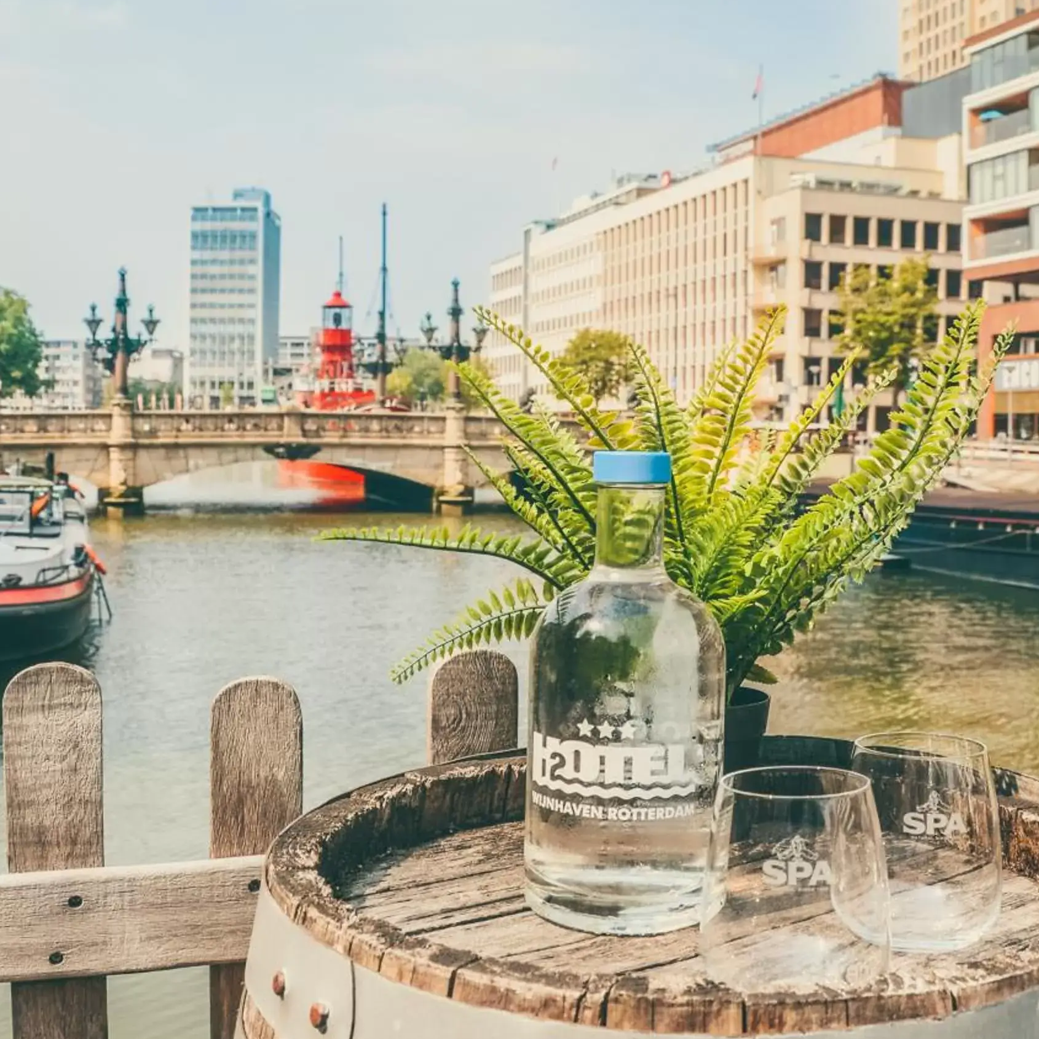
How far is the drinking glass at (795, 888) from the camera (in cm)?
138.2
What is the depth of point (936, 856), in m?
1.608
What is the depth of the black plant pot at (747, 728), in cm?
207.4
